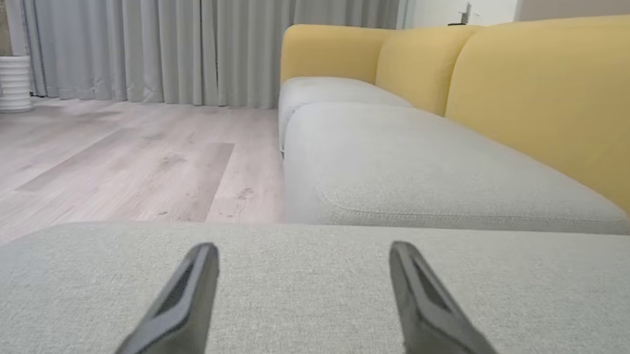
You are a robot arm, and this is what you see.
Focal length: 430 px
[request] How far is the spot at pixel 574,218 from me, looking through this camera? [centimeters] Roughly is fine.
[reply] 69 cm
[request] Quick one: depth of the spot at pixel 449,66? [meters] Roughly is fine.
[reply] 1.73 m
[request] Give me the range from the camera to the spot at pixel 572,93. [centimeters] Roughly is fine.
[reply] 98 cm
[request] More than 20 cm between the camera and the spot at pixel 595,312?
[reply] yes
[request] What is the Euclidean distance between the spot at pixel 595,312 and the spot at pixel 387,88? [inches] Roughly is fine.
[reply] 90 in
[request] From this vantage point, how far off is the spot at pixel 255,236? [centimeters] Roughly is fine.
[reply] 44 cm
